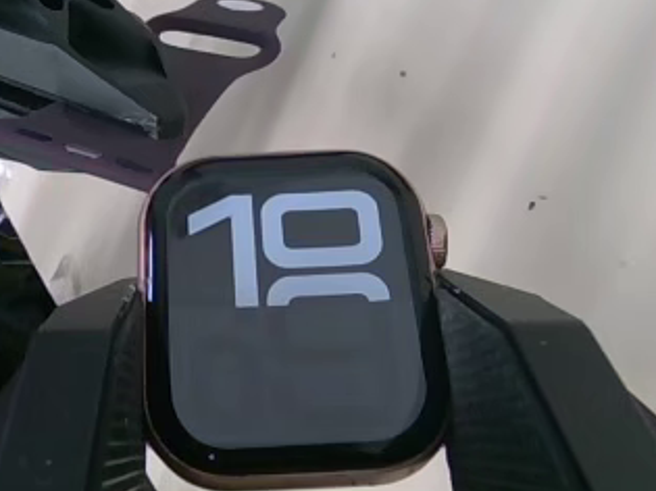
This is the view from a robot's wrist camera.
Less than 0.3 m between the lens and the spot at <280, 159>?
Yep
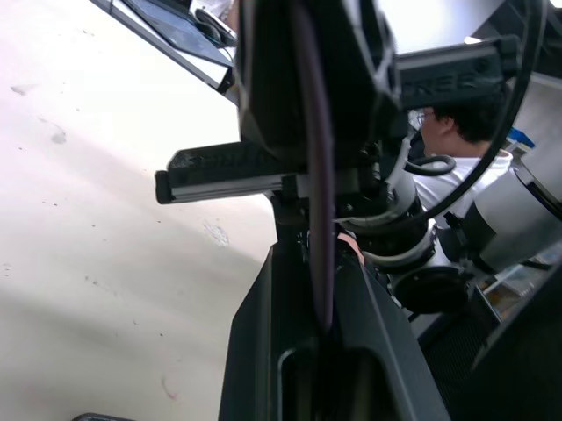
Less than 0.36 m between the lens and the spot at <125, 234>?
Yep
